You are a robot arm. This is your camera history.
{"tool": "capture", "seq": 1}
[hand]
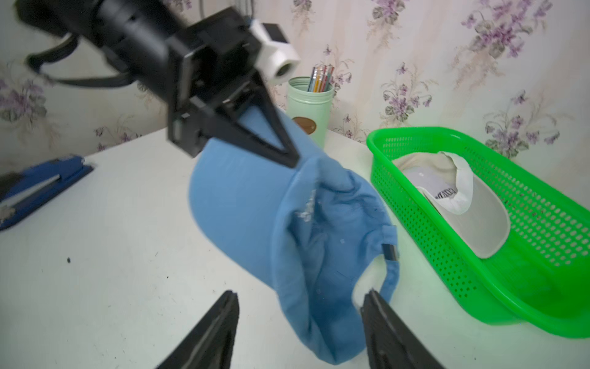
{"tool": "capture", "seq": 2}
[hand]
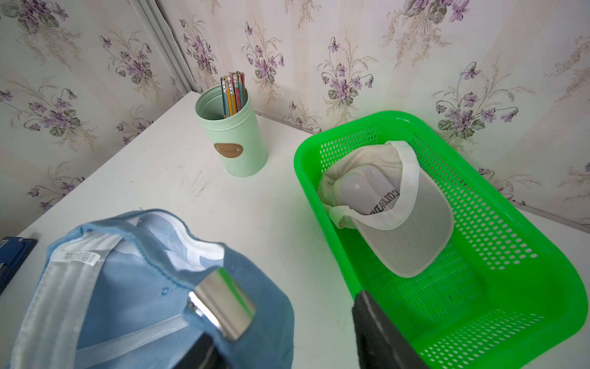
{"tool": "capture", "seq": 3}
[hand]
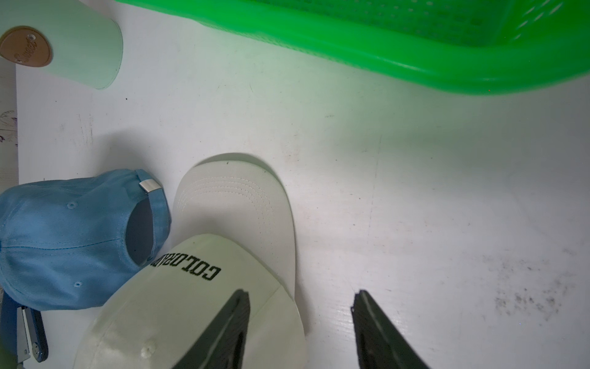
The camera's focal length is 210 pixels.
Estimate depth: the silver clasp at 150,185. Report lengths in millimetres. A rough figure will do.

approximately 275 mm

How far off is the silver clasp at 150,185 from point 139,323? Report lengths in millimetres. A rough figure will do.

approximately 180 mm

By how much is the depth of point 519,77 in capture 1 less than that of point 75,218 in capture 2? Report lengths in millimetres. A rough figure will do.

60 mm

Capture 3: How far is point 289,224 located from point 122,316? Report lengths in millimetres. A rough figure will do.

approximately 142 mm

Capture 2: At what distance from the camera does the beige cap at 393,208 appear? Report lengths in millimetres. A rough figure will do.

approximately 377 mm

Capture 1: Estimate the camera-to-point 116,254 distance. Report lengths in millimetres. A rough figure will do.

approximately 307 mm

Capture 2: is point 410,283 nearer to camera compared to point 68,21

yes

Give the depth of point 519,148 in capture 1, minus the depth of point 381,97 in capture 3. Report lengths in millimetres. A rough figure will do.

262 mm

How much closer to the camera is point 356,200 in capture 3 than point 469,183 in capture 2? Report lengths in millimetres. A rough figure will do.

146 mm

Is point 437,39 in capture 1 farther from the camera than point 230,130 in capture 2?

yes

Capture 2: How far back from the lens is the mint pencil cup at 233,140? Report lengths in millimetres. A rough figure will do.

approximately 394 mm

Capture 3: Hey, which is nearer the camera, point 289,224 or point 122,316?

point 122,316

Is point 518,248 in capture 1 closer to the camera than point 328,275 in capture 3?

no

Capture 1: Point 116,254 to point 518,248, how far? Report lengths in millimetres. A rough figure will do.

approximately 677 mm

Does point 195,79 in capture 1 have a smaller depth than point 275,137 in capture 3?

yes

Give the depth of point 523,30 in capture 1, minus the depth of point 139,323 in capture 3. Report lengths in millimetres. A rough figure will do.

230 mm

